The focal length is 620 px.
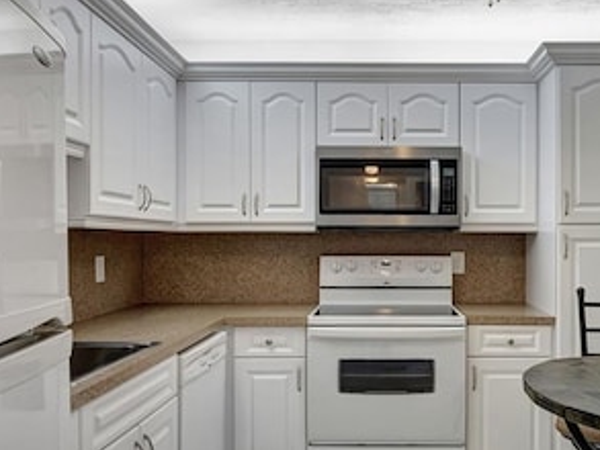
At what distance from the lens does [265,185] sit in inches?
132

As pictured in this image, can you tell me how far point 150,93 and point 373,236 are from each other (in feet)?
4.59

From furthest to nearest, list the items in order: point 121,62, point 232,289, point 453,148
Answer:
1. point 232,289
2. point 453,148
3. point 121,62

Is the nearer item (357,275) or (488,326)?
(488,326)

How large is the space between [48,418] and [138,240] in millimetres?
2710

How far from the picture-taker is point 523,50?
355 centimetres

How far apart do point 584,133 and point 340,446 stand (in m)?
1.92

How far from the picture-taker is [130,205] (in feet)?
8.87

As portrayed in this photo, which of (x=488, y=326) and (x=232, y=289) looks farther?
(x=232, y=289)

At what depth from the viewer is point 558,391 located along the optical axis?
5.02 ft

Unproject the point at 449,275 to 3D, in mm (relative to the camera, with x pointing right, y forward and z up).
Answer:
(846, 3377, -283)

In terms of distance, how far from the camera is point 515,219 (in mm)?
3162

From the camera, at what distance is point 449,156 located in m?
3.12

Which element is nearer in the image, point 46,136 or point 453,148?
point 46,136

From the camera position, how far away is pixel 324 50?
3679mm

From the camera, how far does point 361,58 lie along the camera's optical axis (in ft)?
12.0

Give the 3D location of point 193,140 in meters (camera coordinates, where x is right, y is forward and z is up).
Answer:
(-0.54, 3.39, 0.44)

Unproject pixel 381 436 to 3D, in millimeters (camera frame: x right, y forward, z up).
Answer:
(401, 2899, -1022)

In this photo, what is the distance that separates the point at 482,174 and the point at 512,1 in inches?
34.0

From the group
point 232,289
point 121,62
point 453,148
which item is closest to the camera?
point 121,62

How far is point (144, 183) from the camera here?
2.88 meters

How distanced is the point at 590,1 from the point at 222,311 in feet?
8.01

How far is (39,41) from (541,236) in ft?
8.81
